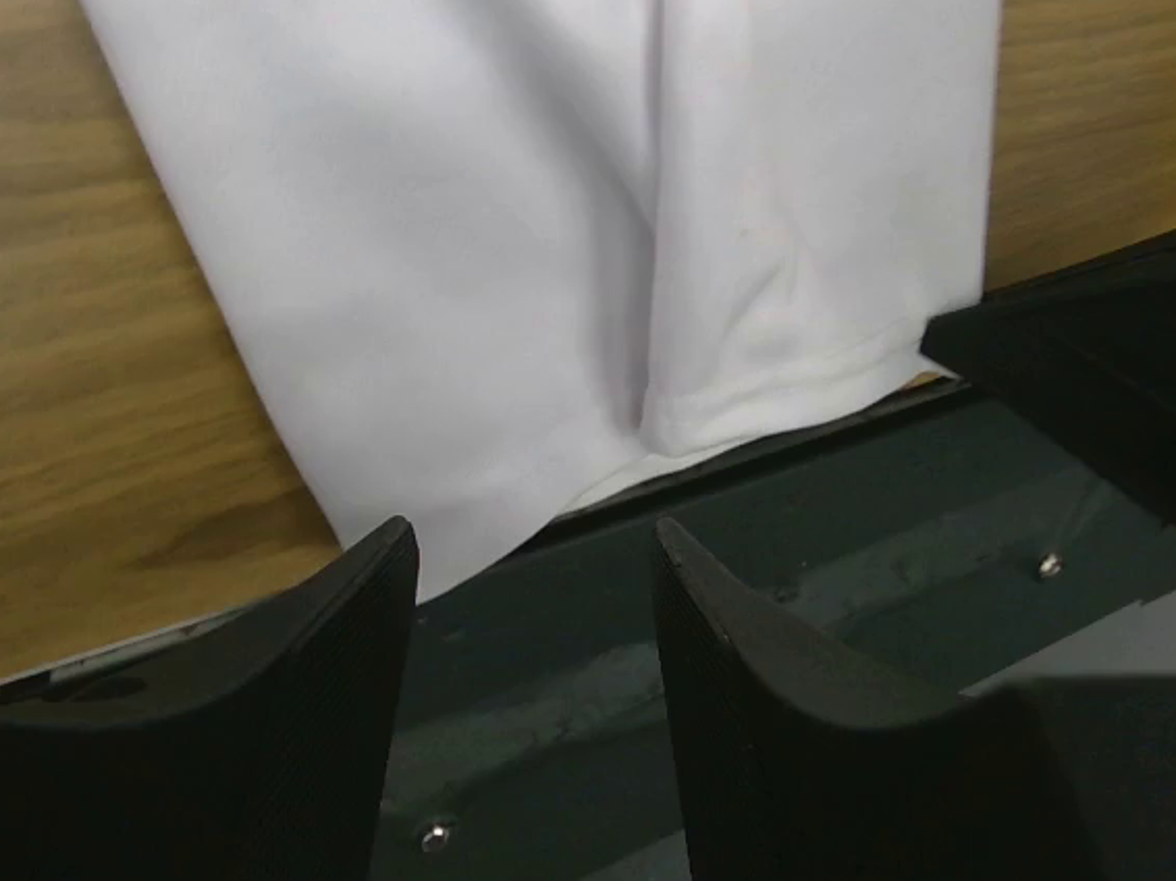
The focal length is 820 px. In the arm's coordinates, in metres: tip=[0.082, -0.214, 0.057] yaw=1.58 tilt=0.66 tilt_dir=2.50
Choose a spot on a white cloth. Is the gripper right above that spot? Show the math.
White cloth: pixel (559, 215)
Going straight down, the gripper lands at: (451, 454)
Error right in the picture ≈ 0.027 m
Error up in the picture ≈ 0.053 m
Picture right, in the arm's axes = (cos(yaw), sin(yaw)) = (cos(1.58), sin(1.58)) = (-0.009, 1.000)
Picture up, in the arm's axes = (-sin(yaw), cos(yaw)) = (-1.000, -0.009)
Move = error right · picture right + error up · picture up = 0.027 · (-0.009, 1.000) + 0.053 · (-1.000, -0.009) = (-0.053, 0.027) m
Target = tip + move = (0.082, -0.214) + (-0.053, 0.027) = (0.029, -0.187) m
Length of the move = √((-0.053)² + 0.027²) = 0.059 m
Lined up (within 0.02 m)? 0.059 ≥ 0.02, so no
